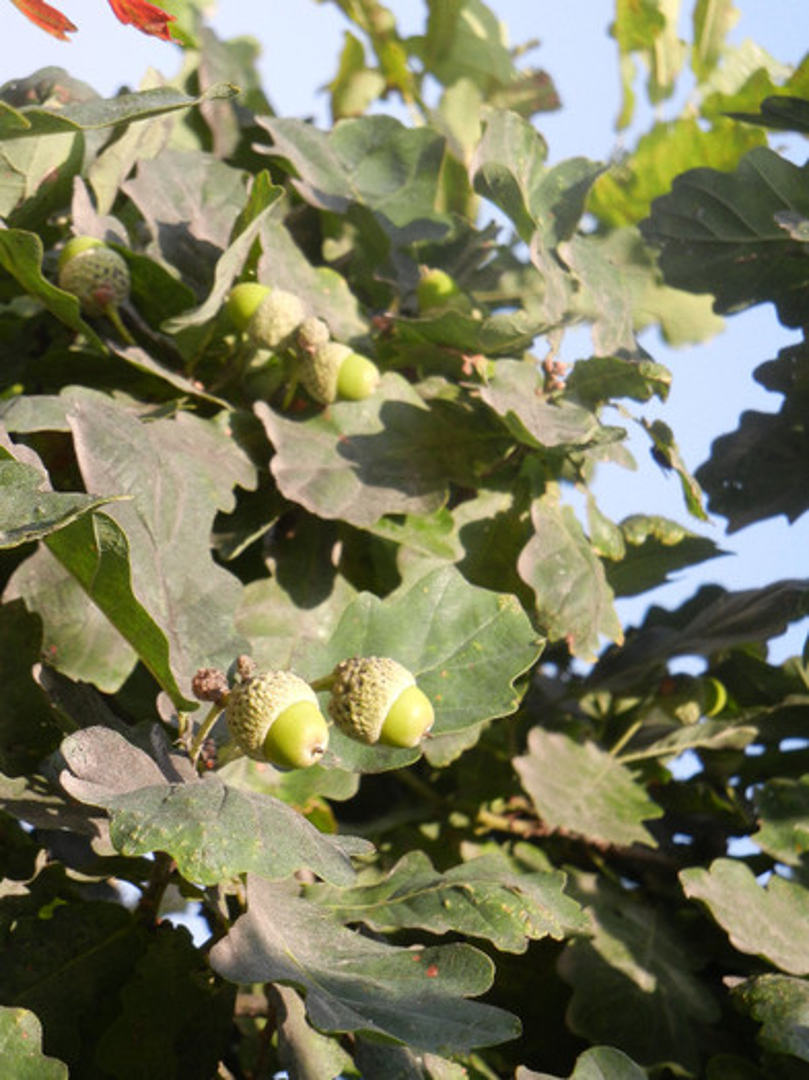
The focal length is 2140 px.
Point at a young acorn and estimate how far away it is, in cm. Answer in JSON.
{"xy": [379, 702], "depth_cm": 40.7}
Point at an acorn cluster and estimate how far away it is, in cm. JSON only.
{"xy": [299, 716], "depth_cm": 39.9}
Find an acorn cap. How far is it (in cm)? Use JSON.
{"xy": [262, 706], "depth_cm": 39.9}
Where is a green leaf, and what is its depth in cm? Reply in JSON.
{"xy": [163, 525], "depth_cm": 44.4}
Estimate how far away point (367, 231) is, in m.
0.572
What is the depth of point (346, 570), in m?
0.522
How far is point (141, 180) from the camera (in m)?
0.536
